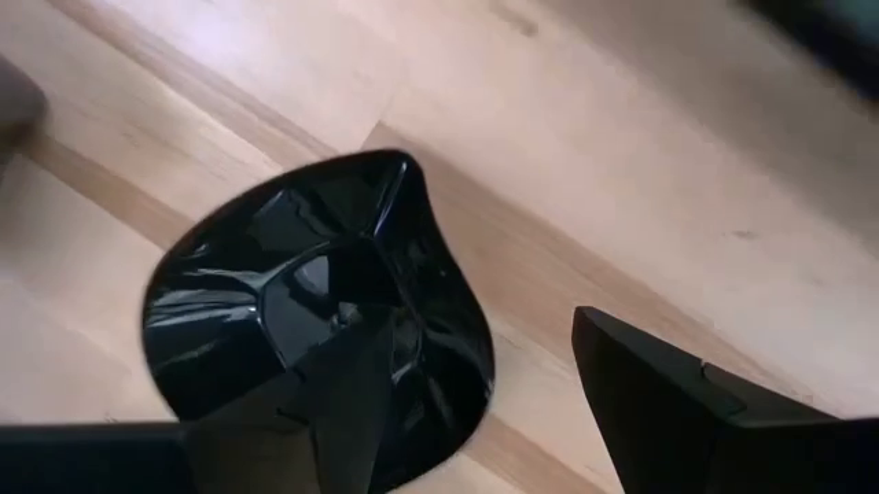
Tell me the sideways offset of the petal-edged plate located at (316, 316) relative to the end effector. left 4.3 cm
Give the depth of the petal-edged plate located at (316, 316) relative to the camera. 11.1 cm
